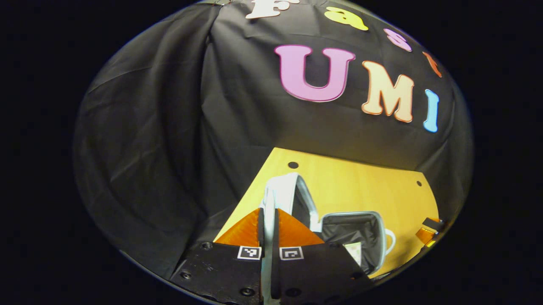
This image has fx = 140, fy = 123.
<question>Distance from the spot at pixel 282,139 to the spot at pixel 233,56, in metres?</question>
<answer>roughly 0.555 metres</answer>
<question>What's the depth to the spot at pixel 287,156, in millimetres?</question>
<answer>roughly 722 millimetres</answer>
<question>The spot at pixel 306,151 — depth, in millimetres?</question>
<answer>roughly 726 millimetres</answer>
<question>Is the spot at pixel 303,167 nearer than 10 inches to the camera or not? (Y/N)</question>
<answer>N</answer>
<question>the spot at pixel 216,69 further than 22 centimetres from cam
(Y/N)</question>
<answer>Y</answer>
